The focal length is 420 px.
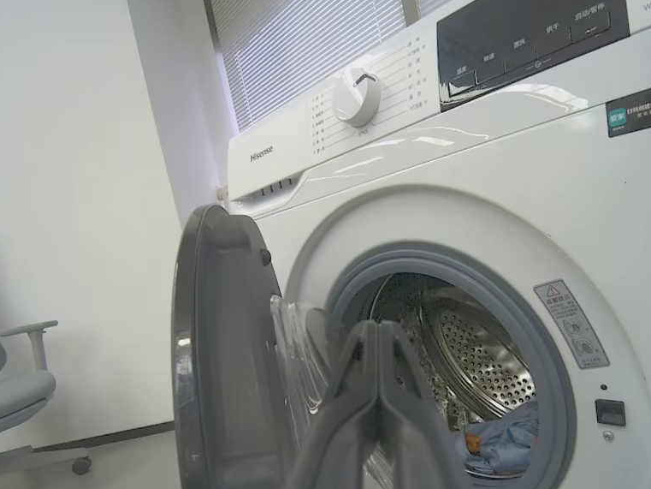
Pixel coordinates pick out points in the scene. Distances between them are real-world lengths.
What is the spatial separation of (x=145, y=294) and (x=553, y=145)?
1.745 metres

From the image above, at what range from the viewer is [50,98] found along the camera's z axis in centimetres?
170.8

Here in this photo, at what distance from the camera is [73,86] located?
5.592ft

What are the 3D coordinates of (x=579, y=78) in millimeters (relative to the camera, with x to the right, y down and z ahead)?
(172, -113, 274)

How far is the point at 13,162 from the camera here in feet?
5.666

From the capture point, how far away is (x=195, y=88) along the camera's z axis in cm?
199.8

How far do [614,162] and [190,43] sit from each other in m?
2.139

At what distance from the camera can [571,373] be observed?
1.049 feet

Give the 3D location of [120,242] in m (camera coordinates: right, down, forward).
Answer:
(-0.811, -0.005, 1.753)

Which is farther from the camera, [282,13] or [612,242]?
[282,13]

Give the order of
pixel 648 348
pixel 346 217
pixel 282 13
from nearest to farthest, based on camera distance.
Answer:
1. pixel 648 348
2. pixel 346 217
3. pixel 282 13

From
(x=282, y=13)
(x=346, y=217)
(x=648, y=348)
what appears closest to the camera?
(x=648, y=348)

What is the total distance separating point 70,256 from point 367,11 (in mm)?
1446

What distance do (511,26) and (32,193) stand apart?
75.41 inches

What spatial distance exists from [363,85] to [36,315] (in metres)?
1.888

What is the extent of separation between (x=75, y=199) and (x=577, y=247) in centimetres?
186.2

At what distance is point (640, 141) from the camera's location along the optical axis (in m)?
0.252

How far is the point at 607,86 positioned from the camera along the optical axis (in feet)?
0.860

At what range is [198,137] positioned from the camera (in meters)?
1.965

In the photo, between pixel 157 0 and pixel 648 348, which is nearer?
pixel 648 348

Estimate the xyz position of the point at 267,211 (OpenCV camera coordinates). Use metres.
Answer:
(-0.064, -0.036, 0.484)

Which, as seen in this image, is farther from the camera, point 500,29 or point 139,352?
point 139,352

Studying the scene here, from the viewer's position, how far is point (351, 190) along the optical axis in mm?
397
